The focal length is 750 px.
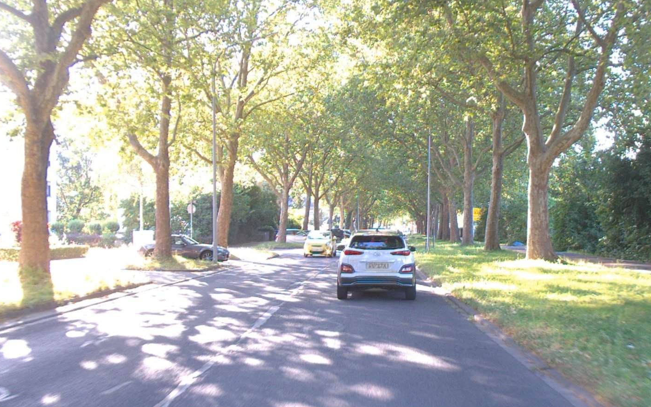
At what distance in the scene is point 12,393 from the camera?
716 cm

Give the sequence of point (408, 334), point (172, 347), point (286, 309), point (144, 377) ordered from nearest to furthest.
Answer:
point (144, 377) → point (172, 347) → point (408, 334) → point (286, 309)

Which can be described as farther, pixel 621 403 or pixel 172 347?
pixel 172 347

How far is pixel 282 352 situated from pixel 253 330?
83.1 inches

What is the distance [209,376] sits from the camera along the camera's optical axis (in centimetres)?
793

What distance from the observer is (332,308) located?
48.4 ft

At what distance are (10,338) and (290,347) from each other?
4.00 m

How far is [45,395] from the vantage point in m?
7.14

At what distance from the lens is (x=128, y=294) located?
1771cm

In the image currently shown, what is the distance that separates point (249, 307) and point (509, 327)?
19.1ft

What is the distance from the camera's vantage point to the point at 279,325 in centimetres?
1221

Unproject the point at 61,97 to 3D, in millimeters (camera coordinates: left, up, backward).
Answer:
(6168, 2371, -18109)

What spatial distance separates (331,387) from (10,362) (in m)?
3.94

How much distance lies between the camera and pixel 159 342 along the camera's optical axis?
10.3 meters

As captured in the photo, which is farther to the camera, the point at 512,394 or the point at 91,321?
the point at 91,321

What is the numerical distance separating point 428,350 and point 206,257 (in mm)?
23784

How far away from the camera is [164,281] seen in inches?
873

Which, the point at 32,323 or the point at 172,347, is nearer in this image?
the point at 172,347

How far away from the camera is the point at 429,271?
83.5 feet

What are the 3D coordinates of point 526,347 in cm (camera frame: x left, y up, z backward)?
(-262, -180, -959)

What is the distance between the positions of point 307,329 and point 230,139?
30.6 meters

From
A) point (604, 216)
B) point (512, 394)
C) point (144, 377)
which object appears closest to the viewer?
point (512, 394)

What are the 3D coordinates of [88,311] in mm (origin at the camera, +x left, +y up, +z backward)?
(4388, -1917, -14169)
